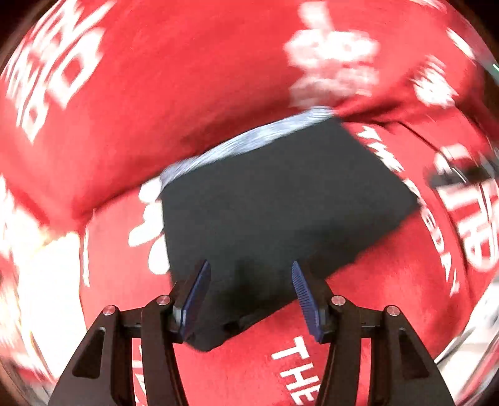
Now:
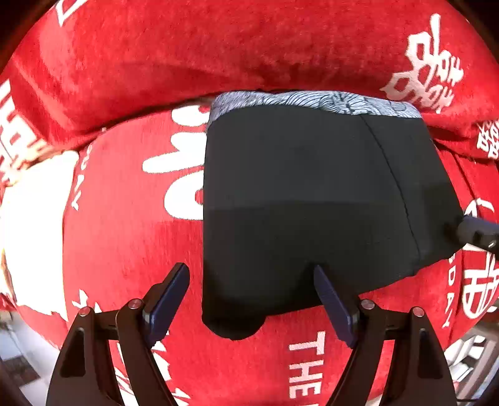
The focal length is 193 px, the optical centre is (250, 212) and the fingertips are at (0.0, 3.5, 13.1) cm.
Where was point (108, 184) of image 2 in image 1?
[107, 259]
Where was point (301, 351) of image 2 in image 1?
[286, 358]
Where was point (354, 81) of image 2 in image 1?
[262, 113]
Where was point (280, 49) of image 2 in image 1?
[192, 118]
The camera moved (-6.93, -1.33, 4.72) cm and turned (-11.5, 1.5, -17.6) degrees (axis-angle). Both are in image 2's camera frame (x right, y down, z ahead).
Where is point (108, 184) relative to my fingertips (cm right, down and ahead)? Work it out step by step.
Match in image 1: (107, 259)
Lens distortion: too large to triangulate
Depth by eye ~ 23.2 cm
Right of the camera ~ -21.5 cm
Down from the camera ~ -4.3 cm
Offset = (right, down, depth) - fingertips = (-21.5, -4.3, 23.2) - (0.0, 3.5, 13.1) = (-21.5, -7.8, 10.1) cm
Between the fingers? no
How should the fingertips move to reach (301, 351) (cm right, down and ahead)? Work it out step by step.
Match in image 1: (286, 358)
Lens distortion: too large to triangulate
Depth by eye ~ 17.2 cm
Right of the camera ~ 5.8 cm
Down from the camera ~ 15.7 cm
Offset = (right, down, depth) - fingertips = (5.8, 15.7, 17.2) - (0.0, 3.5, 13.1) = (5.8, 12.2, 4.1) cm
Between the fingers? no
